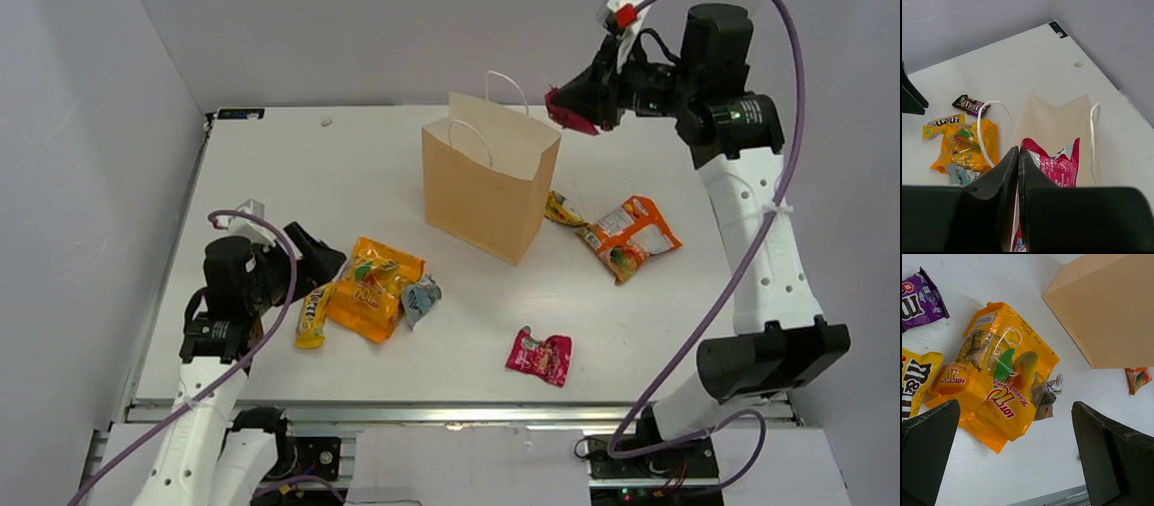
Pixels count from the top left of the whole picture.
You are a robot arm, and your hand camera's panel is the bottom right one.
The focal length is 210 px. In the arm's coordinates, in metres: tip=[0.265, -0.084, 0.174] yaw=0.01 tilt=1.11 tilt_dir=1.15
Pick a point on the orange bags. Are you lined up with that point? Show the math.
Orange bags: pixel (999, 384)
Where the gripper would land if it went straight down: (941, 400)
Gap right in the image ≈ 0.042 m
Gap up in the image ≈ 0.019 m
Image right, in the arm's axes = (cos(yaw), sin(yaw)) = (cos(0.01), sin(0.01)) = (1.000, 0.010)
Image up, in the arm's axes = (-sin(yaw), cos(yaw)) = (-0.010, 1.000)
Move = gap right · image right + gap up · image up = 0.042 · (1.000, 0.010) + 0.019 · (-0.010, 1.000) = (0.042, 0.019) m
Target = tip + move = (0.265, -0.084) + (0.042, 0.019) = (0.307, -0.065) m
Length of the move = √(0.042² + 0.019²) = 0.046 m
Lined up (within 0.02 m)? 0.046 ≥ 0.02, so no
